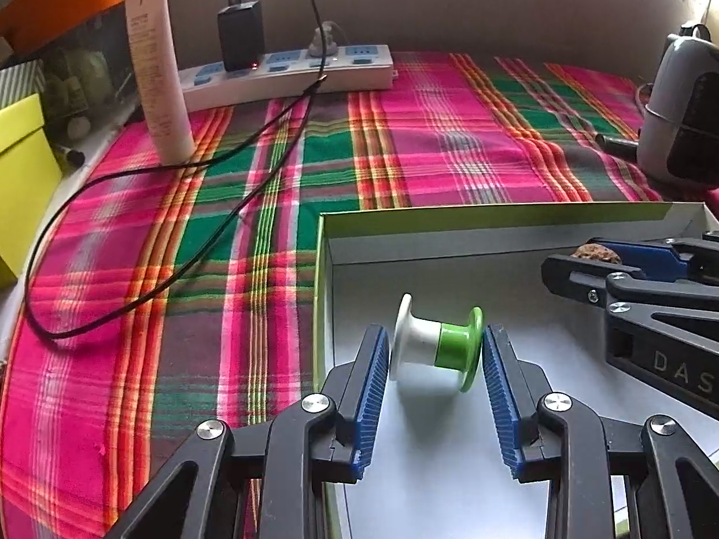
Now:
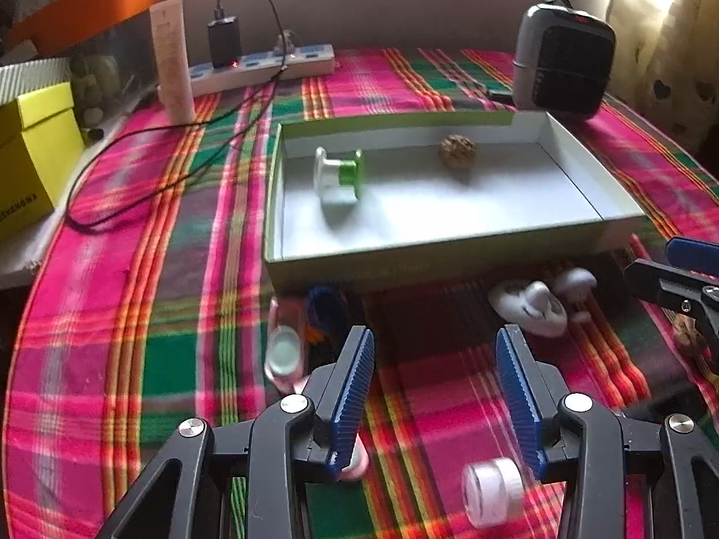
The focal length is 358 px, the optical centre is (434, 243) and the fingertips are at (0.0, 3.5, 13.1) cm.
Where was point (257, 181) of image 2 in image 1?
[282, 310]
